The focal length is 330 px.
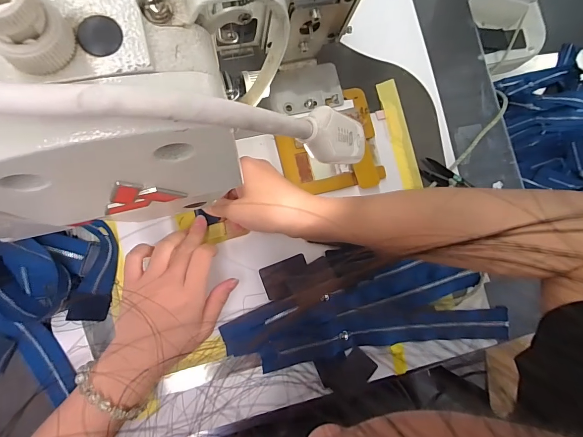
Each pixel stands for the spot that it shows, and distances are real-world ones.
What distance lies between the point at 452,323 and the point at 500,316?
62 mm

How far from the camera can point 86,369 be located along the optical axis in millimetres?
274

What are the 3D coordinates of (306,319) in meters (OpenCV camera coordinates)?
(0.015, 0.108, 0.360)

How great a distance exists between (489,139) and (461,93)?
0.07 meters

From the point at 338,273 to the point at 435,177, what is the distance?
162 millimetres

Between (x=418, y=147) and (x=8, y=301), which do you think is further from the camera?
(x=418, y=147)

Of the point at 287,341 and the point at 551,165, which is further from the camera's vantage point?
the point at 551,165

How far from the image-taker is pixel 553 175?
68.5 centimetres

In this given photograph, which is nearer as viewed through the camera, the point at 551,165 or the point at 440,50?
the point at 440,50

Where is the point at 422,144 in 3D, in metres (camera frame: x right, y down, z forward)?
(0.154, -0.087, 0.407)

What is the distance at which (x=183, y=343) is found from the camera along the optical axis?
0.29 meters

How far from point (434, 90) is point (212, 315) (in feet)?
1.20

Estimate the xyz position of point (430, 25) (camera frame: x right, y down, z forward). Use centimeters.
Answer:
(17.0, -23.8, 42.2)

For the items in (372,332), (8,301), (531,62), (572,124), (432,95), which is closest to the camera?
(8,301)

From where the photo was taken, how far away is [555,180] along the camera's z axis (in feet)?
2.24

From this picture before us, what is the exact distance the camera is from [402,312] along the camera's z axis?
1.262 feet

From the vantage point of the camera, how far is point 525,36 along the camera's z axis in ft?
1.94

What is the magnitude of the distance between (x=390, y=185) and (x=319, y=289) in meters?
0.14

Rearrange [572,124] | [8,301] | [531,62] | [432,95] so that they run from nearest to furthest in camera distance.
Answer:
1. [8,301]
2. [432,95]
3. [572,124]
4. [531,62]

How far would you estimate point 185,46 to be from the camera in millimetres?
107

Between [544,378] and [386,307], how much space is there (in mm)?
143

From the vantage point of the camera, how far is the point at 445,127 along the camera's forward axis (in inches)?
16.27

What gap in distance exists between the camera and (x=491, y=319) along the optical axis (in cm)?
40.6
